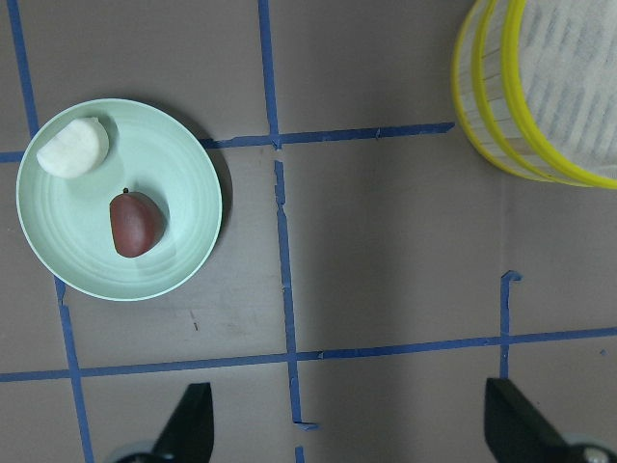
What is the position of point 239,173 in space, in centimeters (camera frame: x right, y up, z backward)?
(-7.5, 6.3, -46.6)

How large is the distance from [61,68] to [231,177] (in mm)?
198

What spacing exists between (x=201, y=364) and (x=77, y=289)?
0.502ft

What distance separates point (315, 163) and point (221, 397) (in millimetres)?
285

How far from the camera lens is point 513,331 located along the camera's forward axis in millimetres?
504

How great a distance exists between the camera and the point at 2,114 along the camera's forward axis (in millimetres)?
449

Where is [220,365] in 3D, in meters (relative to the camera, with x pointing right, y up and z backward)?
(-0.102, -0.148, -0.502)

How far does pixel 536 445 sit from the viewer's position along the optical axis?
11.3cm

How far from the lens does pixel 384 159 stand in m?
0.467

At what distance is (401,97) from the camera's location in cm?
45.7

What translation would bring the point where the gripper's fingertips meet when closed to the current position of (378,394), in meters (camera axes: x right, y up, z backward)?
(0.065, -0.127, -0.353)

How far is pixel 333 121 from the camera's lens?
45.9 cm

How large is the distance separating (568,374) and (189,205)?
0.468m

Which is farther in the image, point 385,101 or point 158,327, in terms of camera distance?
point 158,327

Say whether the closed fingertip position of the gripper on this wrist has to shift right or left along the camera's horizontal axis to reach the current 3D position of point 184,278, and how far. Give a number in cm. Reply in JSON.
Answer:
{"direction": "left", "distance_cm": 14.1}

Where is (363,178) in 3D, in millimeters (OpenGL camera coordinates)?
(56, 57, -470)

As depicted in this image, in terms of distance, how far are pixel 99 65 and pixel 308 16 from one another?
212 mm

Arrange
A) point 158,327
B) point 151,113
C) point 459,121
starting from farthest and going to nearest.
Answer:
1. point 158,327
2. point 459,121
3. point 151,113

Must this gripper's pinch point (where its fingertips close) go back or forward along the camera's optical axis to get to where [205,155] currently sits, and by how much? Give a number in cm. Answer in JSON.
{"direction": "forward", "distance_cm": 27.4}

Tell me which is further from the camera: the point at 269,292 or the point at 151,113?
the point at 269,292

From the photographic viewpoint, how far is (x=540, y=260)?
490 mm

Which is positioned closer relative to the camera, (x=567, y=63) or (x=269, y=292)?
(x=567, y=63)

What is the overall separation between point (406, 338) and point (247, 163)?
260 mm

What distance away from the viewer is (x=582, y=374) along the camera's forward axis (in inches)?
20.34

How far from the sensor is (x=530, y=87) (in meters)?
0.370

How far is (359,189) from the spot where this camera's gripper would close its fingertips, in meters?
0.331

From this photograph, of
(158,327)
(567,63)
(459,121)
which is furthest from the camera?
(158,327)
